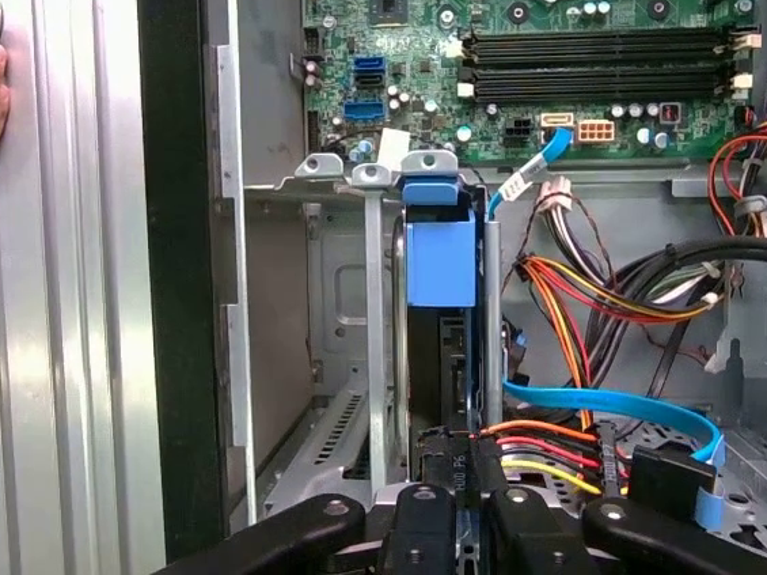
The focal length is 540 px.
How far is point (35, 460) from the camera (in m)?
0.35
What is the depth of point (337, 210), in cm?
32.3
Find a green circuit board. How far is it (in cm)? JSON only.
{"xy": [406, 31], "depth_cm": 30.0}
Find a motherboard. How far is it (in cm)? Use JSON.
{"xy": [473, 37], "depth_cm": 28.3}
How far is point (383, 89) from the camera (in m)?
0.30
